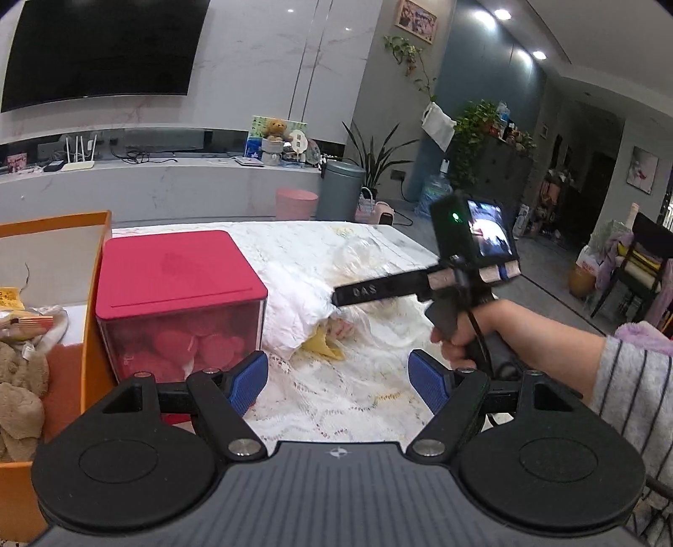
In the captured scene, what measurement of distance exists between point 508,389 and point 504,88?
3.647m

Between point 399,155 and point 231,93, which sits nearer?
point 231,93

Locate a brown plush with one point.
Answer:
(18, 391)

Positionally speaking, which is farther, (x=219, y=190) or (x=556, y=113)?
(x=556, y=113)

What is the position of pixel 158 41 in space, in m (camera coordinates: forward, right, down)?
(1.049, -0.906, -1.222)

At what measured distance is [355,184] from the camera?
175.4 centimetres

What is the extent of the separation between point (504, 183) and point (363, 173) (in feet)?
6.434

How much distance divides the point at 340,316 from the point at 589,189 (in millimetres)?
5872

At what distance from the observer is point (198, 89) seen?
1.410 m

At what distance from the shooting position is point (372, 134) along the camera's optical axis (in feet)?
7.089

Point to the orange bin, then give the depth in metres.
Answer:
(90, 322), 0.137 metres

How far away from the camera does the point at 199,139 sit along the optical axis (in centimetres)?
159.3

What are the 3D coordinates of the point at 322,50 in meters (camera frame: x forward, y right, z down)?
(1.617, -0.093, -1.473)

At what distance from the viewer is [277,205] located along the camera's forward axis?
1529 mm

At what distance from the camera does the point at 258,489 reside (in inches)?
1.94

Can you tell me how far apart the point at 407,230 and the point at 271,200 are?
978 mm

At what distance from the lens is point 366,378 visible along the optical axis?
315 millimetres

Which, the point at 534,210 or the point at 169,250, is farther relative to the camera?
the point at 534,210

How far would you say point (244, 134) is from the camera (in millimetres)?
1727
